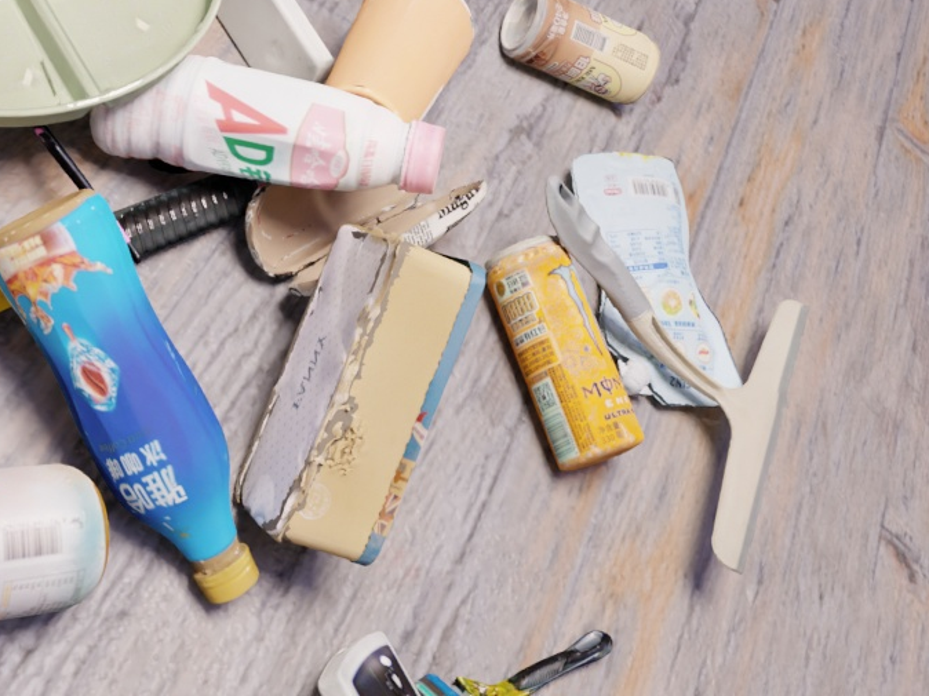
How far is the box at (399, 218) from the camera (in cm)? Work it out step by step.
Edges: (245, 213), (480, 203)
Real size ≈ 14.5 cm
Apparent size = √((480 - 245)² + (213 - 203)²) = 235 px
Focal length ≈ 1260 px
Distance from the camera = focal length × real size / apparent size = 1260 × 14.5 / 235 = 77.7 cm
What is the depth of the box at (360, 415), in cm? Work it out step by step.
Edges: (416, 246), (299, 546)
Real size ≈ 17.1 cm
Apparent size = √((416 - 299)² + (546 - 246)²) = 322 px
Distance from the camera = focal length × real size / apparent size = 1260 × 17.1 / 322 = 66.9 cm
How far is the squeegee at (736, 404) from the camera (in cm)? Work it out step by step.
Edges: (554, 179), (742, 562)
Real size ≈ 28.6 cm
Apparent size = √((742 - 554)² + (562 - 179)²) = 427 px
Distance from the camera = focal length × real size / apparent size = 1260 × 28.6 / 427 = 84.4 cm
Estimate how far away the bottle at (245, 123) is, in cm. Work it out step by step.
Edges: (93, 109), (438, 174)
Real size ≈ 20.1 cm
Apparent size = √((438 - 93)² + (174 - 109)²) = 351 px
Distance from the camera = focal length × real size / apparent size = 1260 × 20.1 / 351 = 72.2 cm
